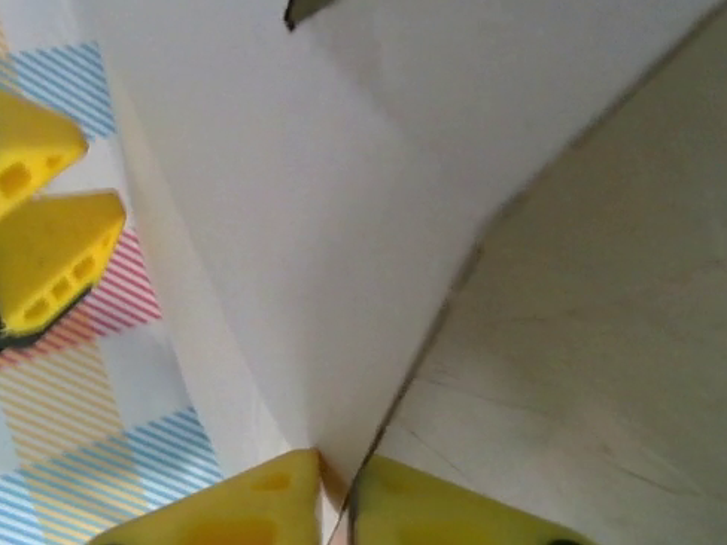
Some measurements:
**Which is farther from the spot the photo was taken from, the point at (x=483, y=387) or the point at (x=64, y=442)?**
The point at (x=64, y=442)

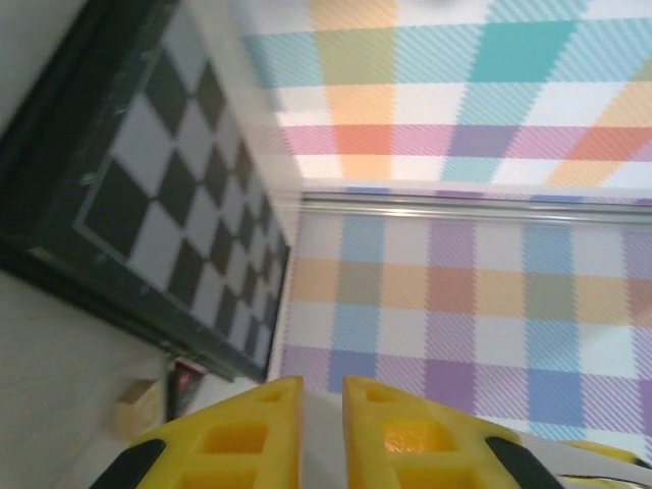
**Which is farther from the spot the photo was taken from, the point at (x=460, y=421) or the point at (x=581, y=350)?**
The point at (x=581, y=350)

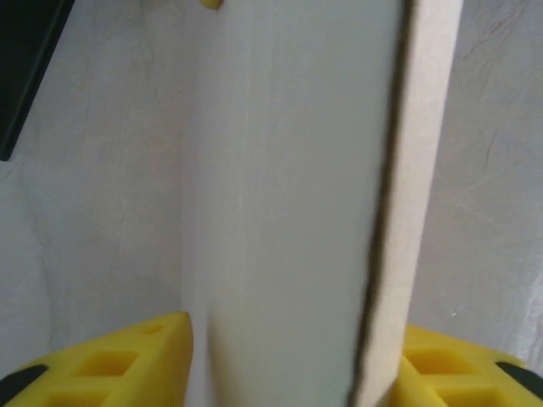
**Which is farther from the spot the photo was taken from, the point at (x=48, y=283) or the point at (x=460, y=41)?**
The point at (x=48, y=283)

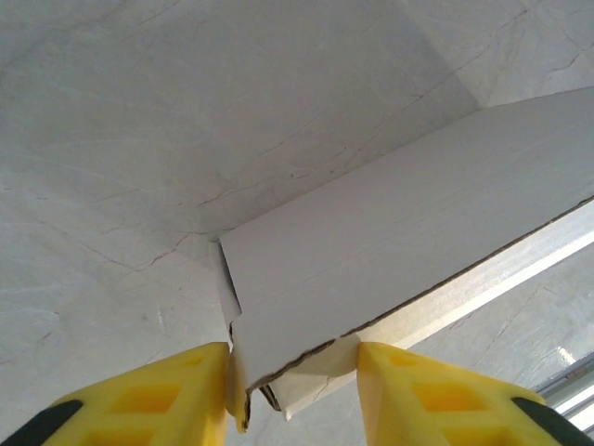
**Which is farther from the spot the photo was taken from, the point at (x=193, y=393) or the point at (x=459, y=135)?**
The point at (x=459, y=135)

